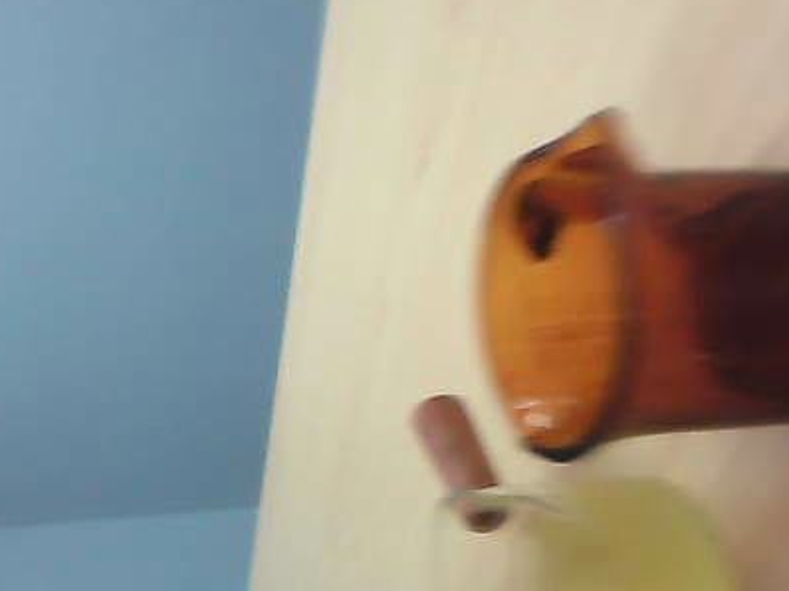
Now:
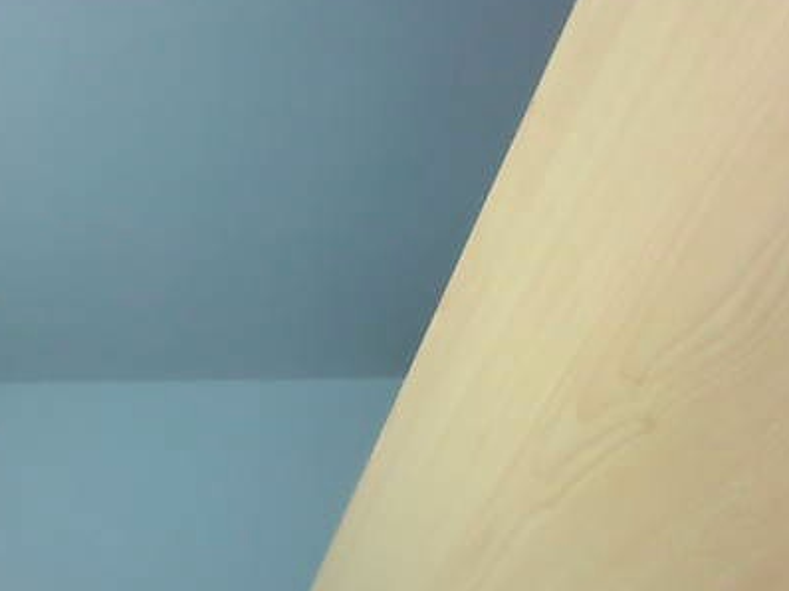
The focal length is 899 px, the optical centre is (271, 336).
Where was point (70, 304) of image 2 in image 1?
[24, 455]
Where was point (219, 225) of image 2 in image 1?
[160, 370]
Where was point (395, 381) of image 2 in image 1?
hidden
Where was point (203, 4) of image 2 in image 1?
[122, 178]
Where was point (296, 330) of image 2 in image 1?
[247, 464]
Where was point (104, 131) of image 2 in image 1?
[42, 294]
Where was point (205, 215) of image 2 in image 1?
[145, 362]
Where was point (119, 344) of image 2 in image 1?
[76, 490]
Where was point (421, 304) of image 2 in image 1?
hidden
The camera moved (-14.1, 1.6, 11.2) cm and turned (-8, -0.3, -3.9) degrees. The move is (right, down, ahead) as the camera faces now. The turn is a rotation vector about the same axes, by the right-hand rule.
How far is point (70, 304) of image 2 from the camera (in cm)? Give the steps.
In image 1: (24, 455)
Lens distortion: small
With the camera's turn undone = (24, 455) rotated by (8, 0.3, 3.9) degrees = (28, 312)
Disparity in x = 28 − 70 = -42 px
Pixels from centre = 28 − 271 = -243 px
Depth = (focal length × move right − pixels from centre × move ahead) ÷ disparity = (899 × (-14.1) − (-243) × 11.2) ÷ (-42) = (-12675.9 − (-2721.6)) ÷ (-42) = -9954.3 ÷ (-42) = 237.0 cm
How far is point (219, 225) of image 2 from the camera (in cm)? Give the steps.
In image 1: (160, 370)
Lens distortion: small
With the camera's turn undone = (160, 370) rotated by (8, 0.3, 3.9) degrees = (166, 237)
Disparity in x = 166 − 219 = -53 px
Pixels from centre = 166 − 271 = -105 px
Depth = (focal length × move right − pixels from centre × move ahead) ÷ disparity = (899 × (-14.1) − (-105) × 11.2) ÷ (-53) = (-12675.9 − (-1176)) ÷ (-53) = -11499.9 ÷ (-53) = 217.0 cm
